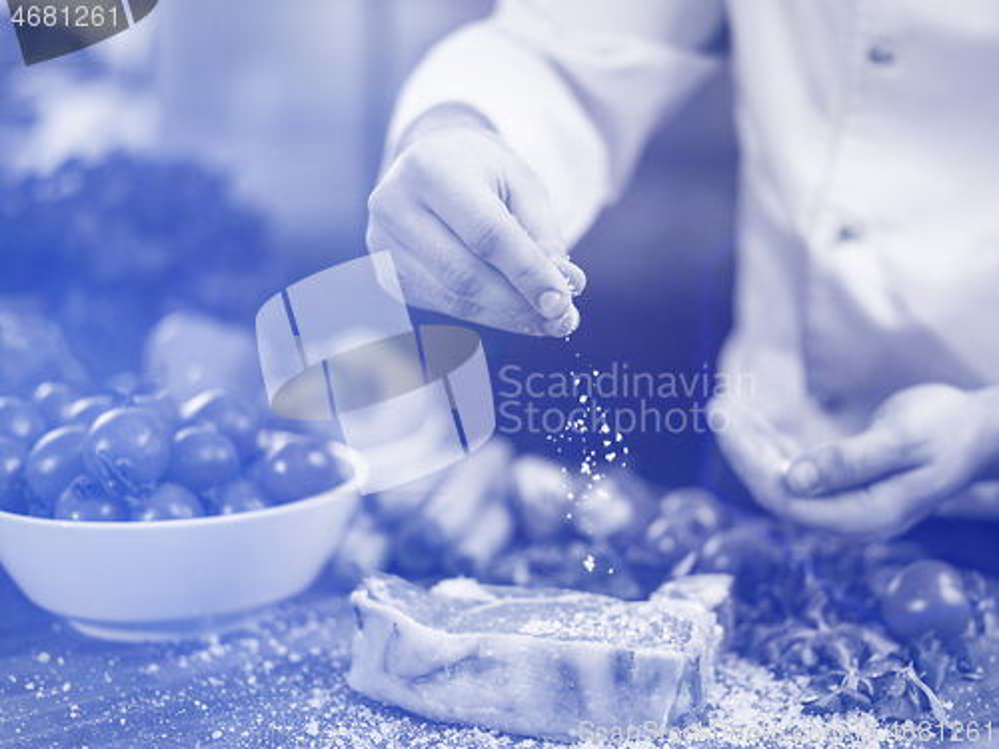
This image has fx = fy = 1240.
The slice of raw meat is less than 30cm from camera, true? (yes/no)
no
What's the range from the camera to the surface at (588, 62)?
73.6cm
Please identify which of the surface at (814, 336) and the surface at (232, 432) is nearest the camera.
the surface at (232, 432)
What's the depth of the cherry tomato near (926, 602) in this frame?
56.5cm
What's the depth to the surface at (174, 524)?
53.0cm
Length of the straight line joining the cherry tomato near (926, 602) and the surface at (588, 62)?
36.3cm
What's the distance between the surface at (232, 432) and the slice of raw meat near (532, 656)?
17.4cm
